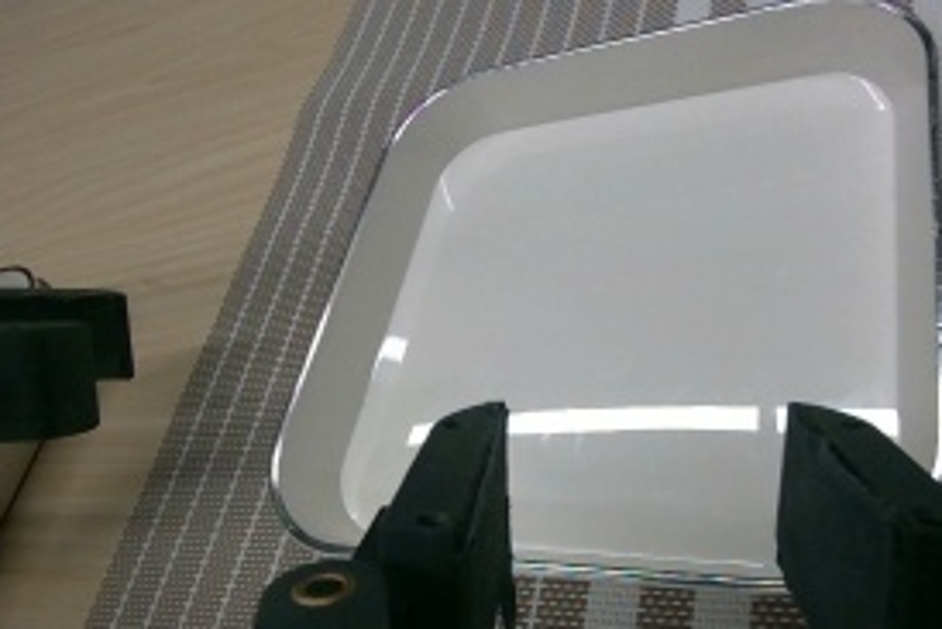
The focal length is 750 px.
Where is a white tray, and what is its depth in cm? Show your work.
Position in the image: (644, 266)
Edge pixels: (326, 318), (937, 283)
Size in the image = sqrt((937 - 326)^2 + (318 - 283)^2) = 612 px
Real size ≈ 15.2 cm
Depth = focal length * real size / size in the image = 750 * 15.2 / 612 = 18.6 cm
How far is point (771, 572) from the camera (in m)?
0.145
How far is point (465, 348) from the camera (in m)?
0.203
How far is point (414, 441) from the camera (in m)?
0.195
